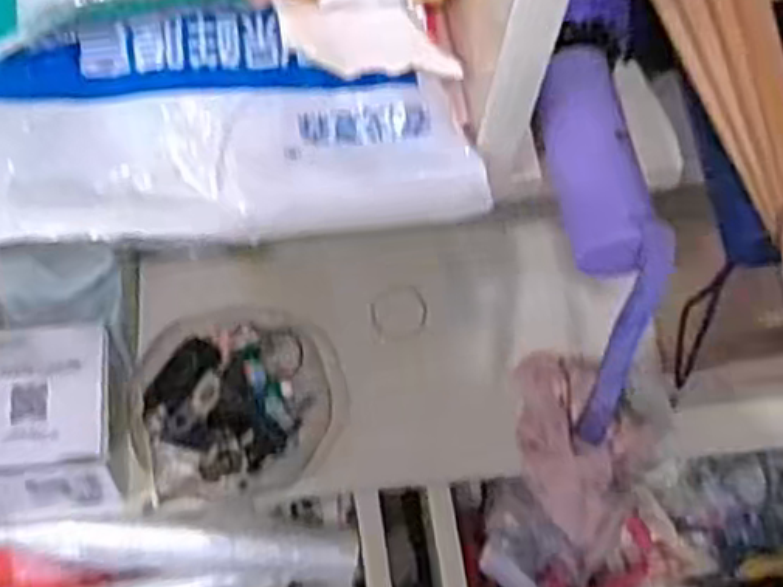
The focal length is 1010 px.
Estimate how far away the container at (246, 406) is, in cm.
77.1
